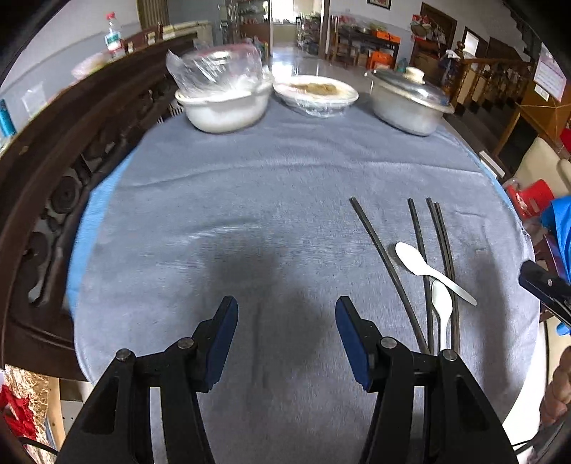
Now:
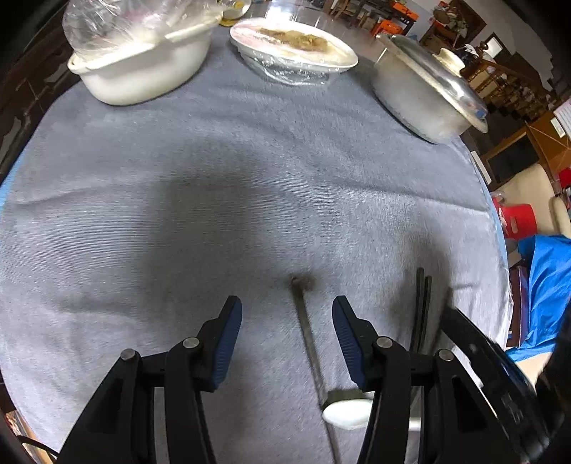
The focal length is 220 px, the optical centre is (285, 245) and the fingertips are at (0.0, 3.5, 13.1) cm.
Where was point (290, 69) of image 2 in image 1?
[320, 108]
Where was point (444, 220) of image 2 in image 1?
[440, 176]
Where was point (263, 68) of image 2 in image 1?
[304, 109]
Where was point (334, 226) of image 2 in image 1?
[367, 178]
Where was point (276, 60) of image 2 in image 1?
[310, 103]
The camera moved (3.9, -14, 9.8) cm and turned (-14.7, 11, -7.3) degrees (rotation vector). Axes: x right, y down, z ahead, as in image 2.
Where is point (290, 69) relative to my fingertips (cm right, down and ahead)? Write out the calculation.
In image 1: (320, 108)
Lens distortion: too large to triangulate
Depth by eye ≈ 20.2 cm
Right of the camera ≈ 0.6 cm
Down from the camera ≈ -21.2 cm
From the fingertips = (right, down, depth) - fingertips = (0.6, -21.2, 20.2) - (0.0, 3.5, 13.1) = (0.6, -24.7, 7.1) cm
Between the fingers? no
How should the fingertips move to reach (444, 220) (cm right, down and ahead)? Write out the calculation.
In image 1: (440, 176)
Lens distortion: too large to triangulate
Depth by eye ≈ 22.1 cm
Right of the camera ≈ 20.0 cm
Down from the camera ≈ -3.1 cm
From the fingertips = (right, down, depth) - fingertips = (20.0, -3.1, 22.1) - (0.0, 3.5, 13.1) = (20.0, -6.6, 9.0) cm
Between the fingers? no
